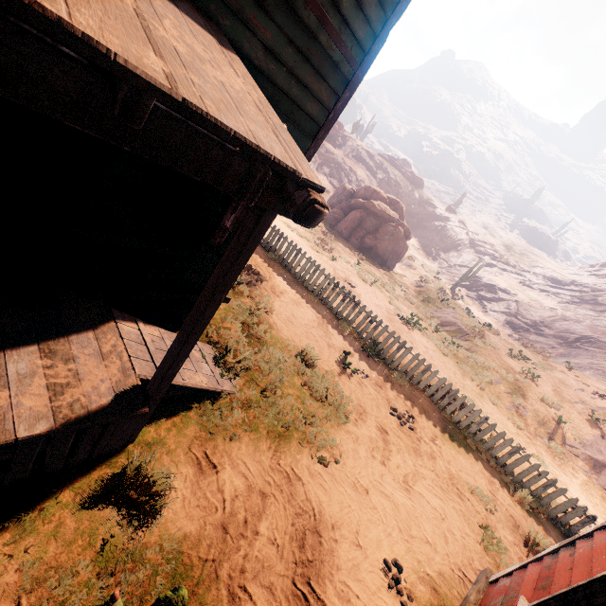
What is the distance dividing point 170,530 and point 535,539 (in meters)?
7.31

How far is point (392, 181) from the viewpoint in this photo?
56062mm

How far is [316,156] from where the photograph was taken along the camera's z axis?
45344mm

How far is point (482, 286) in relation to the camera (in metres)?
40.7

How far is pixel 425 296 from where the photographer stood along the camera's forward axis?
2583 cm

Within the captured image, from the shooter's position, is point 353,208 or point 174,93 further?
point 353,208

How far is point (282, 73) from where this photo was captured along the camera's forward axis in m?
3.52

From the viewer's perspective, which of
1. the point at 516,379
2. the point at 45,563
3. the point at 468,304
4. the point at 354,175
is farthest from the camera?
the point at 354,175

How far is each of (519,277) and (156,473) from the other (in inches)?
2187

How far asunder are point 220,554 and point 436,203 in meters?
64.9

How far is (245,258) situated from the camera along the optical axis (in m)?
2.55

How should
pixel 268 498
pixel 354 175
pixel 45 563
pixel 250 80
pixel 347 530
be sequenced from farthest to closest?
1. pixel 354 175
2. pixel 347 530
3. pixel 268 498
4. pixel 45 563
5. pixel 250 80

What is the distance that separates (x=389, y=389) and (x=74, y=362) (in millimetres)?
7758

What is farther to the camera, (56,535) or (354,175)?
(354,175)

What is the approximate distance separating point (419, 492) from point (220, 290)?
5.81m

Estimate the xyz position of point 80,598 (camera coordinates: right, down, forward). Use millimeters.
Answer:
(-1797, 2384, 2441)

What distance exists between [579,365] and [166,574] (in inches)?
1291

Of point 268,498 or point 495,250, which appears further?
point 495,250

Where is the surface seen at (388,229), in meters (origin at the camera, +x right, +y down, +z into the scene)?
(7.21, -6.18, 25.50)

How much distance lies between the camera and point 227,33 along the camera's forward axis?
2953mm

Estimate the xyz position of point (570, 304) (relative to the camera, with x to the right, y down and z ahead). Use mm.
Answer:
(36554, 194, 41406)

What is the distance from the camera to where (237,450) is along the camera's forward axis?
14.4ft

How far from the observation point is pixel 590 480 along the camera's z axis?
11.7 meters
